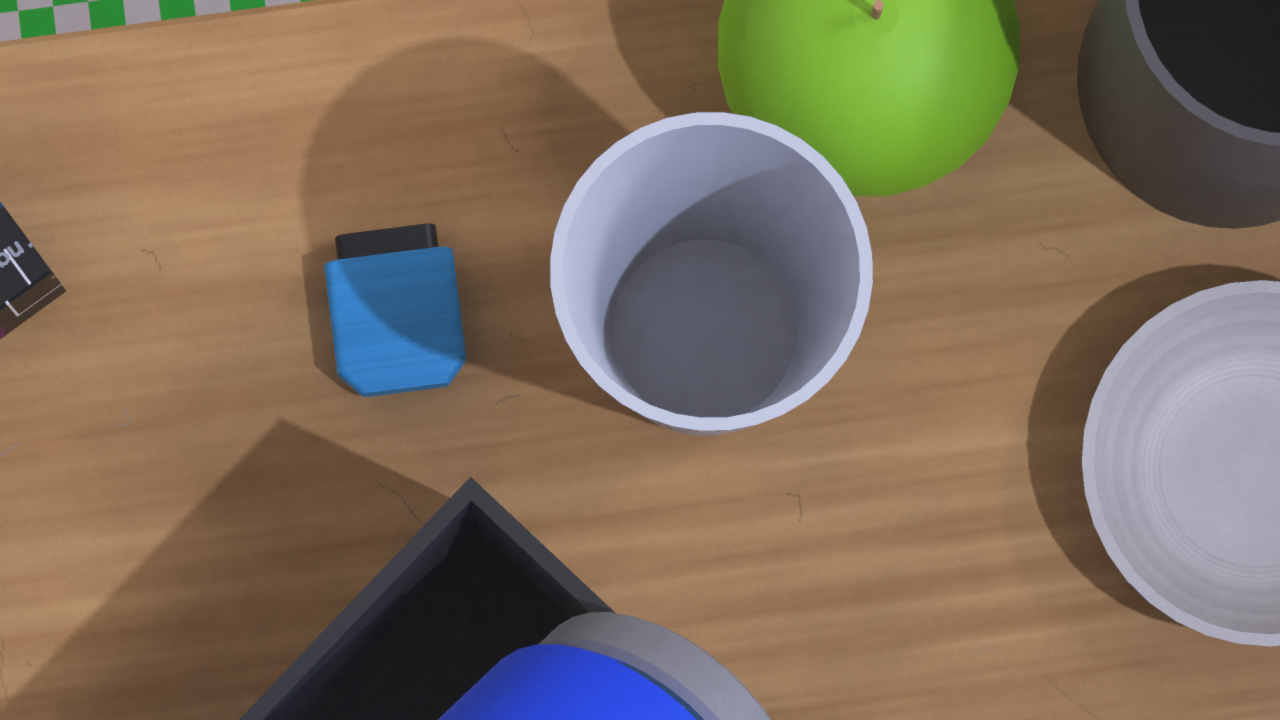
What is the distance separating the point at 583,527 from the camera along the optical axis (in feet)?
3.780

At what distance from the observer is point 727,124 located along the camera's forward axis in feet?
3.504

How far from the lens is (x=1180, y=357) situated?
45.22 inches

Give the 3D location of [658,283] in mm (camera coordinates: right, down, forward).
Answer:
(5, -19, 1157)

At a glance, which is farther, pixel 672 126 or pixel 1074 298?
pixel 1074 298

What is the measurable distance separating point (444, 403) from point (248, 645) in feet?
0.259

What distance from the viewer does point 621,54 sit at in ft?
3.838

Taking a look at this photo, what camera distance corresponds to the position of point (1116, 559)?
1129 millimetres

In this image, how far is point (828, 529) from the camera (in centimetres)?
115.2

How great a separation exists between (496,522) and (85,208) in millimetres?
159

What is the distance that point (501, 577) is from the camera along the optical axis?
3.763 ft

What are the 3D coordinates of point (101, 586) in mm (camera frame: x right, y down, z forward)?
(-136, 57, 1149)

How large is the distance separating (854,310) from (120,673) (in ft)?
0.719

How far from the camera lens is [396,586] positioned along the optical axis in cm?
108.7

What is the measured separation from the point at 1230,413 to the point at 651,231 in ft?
0.507

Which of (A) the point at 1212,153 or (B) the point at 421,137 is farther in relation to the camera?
(B) the point at 421,137
